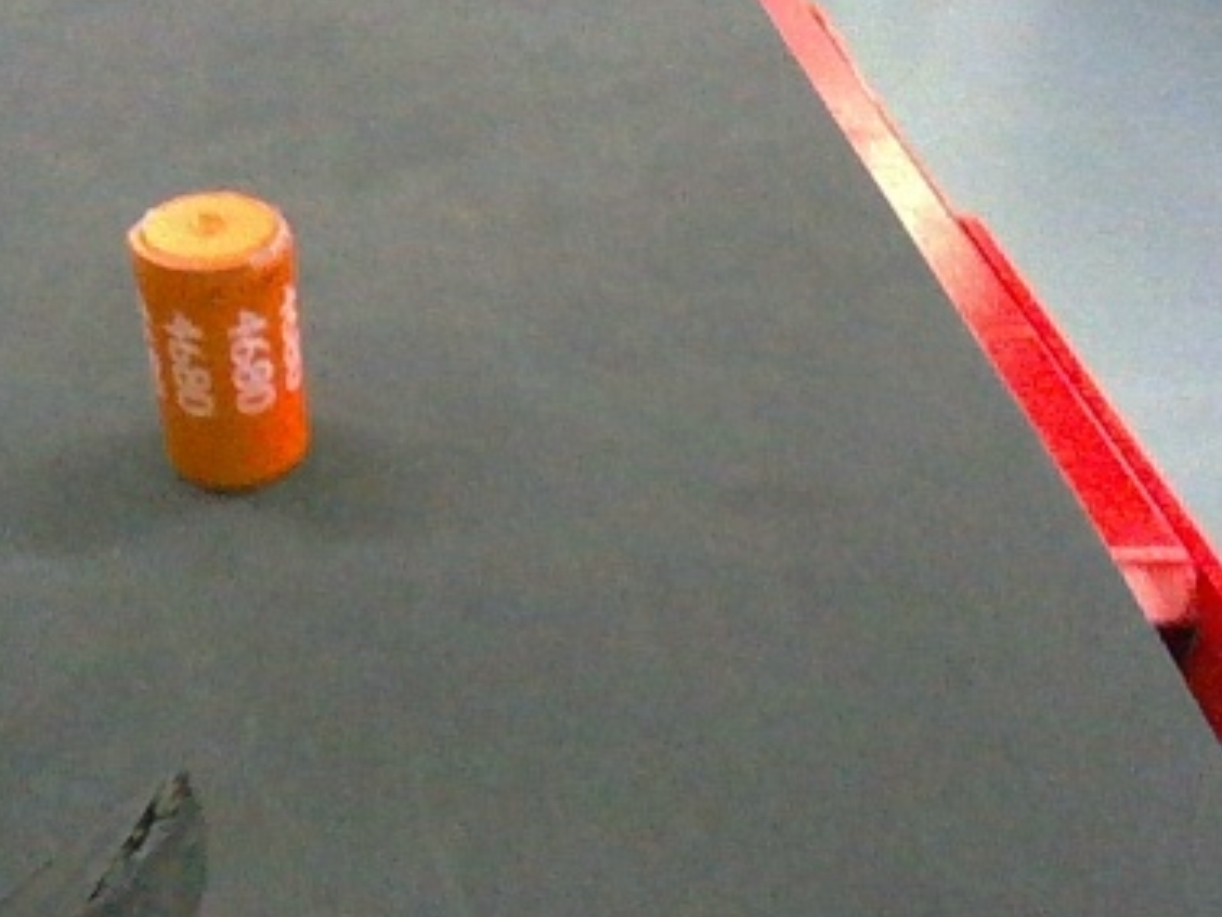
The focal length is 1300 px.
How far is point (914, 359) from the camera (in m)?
0.487
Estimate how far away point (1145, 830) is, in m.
0.327
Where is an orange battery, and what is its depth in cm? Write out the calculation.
Position in the image: (212, 258)
Edge pixels: (203, 192), (252, 484)
Span in pixels = sqrt((252 - 203)**2 + (484 - 192)**2) = 296 px
Actual span ~ 8.6 cm
Distance = focal length * actual span / span in pixels = 1300 * 8.6 / 296 = 37.8 cm
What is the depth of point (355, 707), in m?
0.336
